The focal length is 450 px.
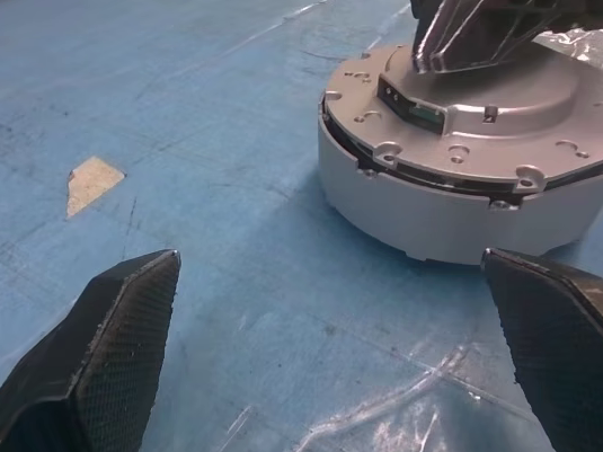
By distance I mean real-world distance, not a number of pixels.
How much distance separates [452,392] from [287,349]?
0.043 metres

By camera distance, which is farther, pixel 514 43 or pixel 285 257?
pixel 285 257

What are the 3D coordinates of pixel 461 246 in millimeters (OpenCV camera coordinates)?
(43, 6, 122)

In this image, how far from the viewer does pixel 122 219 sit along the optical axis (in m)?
0.158

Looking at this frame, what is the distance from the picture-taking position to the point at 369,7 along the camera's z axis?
1.026ft

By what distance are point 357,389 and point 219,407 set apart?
3.5 cm

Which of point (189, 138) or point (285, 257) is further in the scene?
point (189, 138)

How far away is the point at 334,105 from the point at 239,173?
0.055 metres

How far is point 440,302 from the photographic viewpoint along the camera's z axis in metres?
0.130

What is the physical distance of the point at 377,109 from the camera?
0.430ft

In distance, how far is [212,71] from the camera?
0.244 m

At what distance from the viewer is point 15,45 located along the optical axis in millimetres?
280

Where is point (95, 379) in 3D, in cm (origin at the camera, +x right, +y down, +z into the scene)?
(-2.9, 2.1, 6.0)

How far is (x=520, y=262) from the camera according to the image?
0.307 feet

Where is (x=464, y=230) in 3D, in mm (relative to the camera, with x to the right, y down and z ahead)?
(42, 1, 117)

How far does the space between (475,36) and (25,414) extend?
0.123 meters

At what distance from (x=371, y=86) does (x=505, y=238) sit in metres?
0.062

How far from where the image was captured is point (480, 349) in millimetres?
119

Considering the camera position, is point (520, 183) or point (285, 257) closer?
point (520, 183)

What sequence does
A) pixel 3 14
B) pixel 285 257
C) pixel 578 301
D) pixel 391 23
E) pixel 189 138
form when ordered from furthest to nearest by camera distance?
1. pixel 3 14
2. pixel 391 23
3. pixel 189 138
4. pixel 285 257
5. pixel 578 301

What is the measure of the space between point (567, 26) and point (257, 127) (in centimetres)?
12.0

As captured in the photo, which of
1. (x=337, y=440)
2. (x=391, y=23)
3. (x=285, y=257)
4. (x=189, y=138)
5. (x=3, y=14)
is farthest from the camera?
(x=3, y=14)

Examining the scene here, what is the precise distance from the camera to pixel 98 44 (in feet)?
0.906
